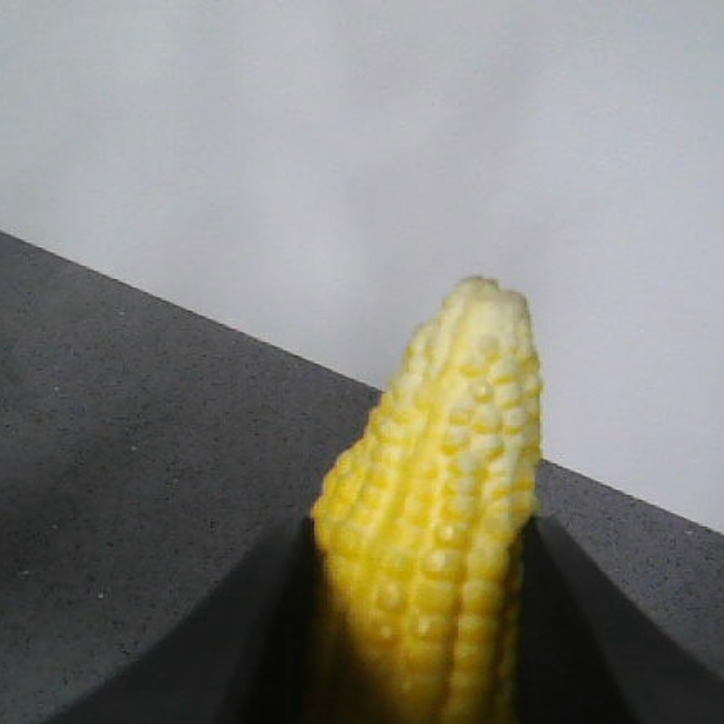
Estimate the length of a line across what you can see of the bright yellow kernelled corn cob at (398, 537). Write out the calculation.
Actual size ≈ 2.7 cm
Opposite edges: (315, 535), (519, 541)
Size in pixels = sqrt((519 - 315)^2 + (541 - 535)^2) = 204 px
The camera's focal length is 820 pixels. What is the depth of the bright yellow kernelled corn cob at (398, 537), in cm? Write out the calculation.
Distance = focal length * actual size / size in pixels = 820 * 2.7 / 204 = 10.9 cm
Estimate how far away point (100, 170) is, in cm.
65.4
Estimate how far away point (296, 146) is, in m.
0.54
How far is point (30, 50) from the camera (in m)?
0.62
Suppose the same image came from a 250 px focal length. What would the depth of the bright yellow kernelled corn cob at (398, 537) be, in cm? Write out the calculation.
Distance = focal length * actual size / size in pixels = 250 * 2.7 / 204 = 3.3 cm
